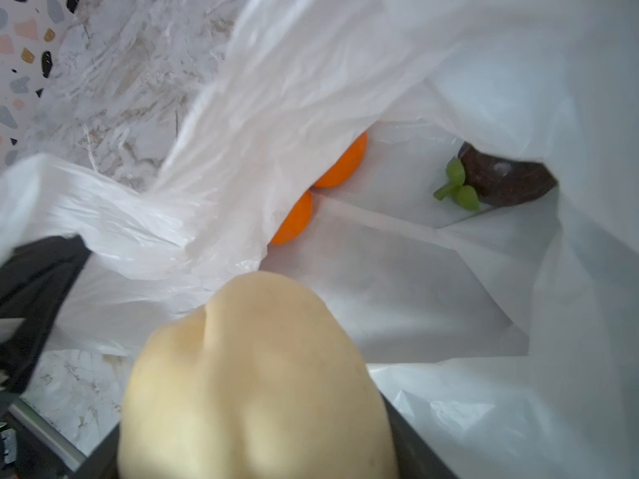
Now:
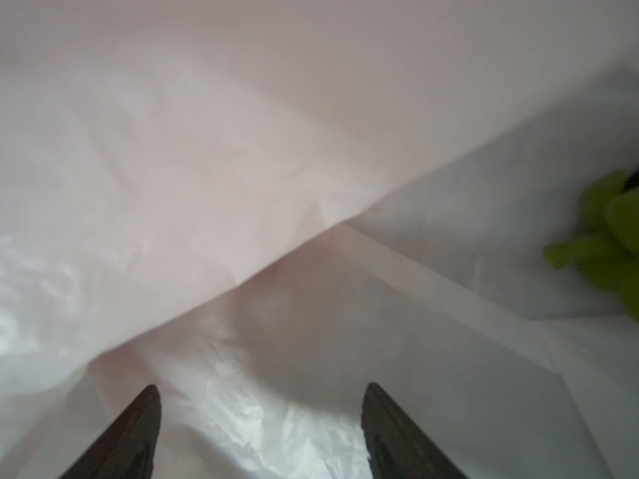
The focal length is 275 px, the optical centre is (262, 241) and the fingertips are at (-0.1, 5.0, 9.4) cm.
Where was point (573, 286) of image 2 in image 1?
[452, 209]
